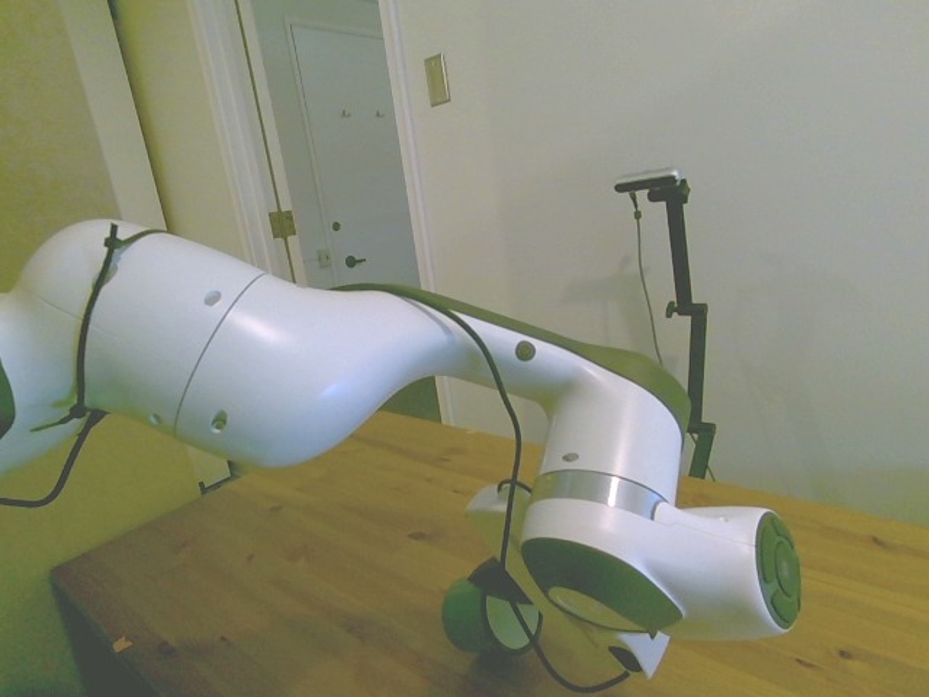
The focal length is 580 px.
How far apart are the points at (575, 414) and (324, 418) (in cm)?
17.3
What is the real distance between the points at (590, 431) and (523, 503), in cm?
13.6
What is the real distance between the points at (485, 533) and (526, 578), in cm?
5.5
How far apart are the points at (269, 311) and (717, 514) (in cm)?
30.5
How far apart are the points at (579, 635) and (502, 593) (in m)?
0.092
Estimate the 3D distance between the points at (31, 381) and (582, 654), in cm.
48.9
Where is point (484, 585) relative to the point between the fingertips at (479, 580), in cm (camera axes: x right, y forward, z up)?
0.4, -2.6, 0.4
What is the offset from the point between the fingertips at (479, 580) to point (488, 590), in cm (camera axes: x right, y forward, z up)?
0.8, -2.7, 0.0
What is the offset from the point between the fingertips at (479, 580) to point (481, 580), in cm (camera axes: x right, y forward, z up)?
0.1, -2.9, 1.2
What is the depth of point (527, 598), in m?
0.561
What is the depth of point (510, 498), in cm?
49.6
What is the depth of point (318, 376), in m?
0.308
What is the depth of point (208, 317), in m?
0.296
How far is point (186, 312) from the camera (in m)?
0.293
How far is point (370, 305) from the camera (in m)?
0.349
